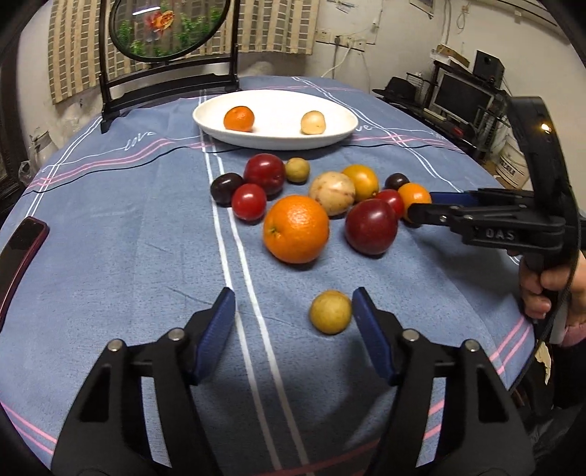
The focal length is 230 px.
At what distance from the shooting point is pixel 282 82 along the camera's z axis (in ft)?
1.832

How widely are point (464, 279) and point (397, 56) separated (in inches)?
64.35

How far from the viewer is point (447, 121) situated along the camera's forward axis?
921mm

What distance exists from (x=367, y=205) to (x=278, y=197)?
0.284 feet

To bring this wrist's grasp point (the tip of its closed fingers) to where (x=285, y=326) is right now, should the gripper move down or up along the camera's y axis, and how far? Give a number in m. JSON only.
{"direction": "down", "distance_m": 0.021}

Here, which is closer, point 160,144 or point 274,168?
point 274,168

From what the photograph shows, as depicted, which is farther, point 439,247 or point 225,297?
point 439,247

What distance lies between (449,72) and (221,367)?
1.841 meters

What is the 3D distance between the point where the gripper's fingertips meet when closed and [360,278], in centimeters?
5.4

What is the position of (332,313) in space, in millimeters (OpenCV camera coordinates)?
(21, 44, 114)

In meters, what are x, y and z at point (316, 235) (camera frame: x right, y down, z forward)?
(0.014, 0.002, 0.136)

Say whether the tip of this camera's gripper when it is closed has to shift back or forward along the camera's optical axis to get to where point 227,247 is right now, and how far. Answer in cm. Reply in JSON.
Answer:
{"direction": "forward", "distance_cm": 2.9}

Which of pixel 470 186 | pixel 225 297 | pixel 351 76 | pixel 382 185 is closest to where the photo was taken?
pixel 225 297

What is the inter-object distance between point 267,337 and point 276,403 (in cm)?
4.0

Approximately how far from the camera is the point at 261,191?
0.580 ft

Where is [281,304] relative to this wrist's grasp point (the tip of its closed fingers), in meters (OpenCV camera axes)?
(-0.007, 0.010, 0.005)

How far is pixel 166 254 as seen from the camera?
0.148 m

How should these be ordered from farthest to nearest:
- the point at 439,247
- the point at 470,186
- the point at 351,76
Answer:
the point at 351,76 → the point at 470,186 → the point at 439,247

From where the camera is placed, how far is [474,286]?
150 millimetres

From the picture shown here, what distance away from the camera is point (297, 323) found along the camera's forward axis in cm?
12.7

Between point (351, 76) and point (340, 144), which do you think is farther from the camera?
point (351, 76)

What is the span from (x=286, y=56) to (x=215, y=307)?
131.5cm

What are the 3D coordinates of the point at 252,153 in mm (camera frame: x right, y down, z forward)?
(-49, -96, 261)

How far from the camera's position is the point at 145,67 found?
63.3 cm

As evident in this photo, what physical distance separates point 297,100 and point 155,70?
36.3 cm

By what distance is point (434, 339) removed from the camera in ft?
0.386

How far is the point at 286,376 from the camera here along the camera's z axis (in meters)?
0.102
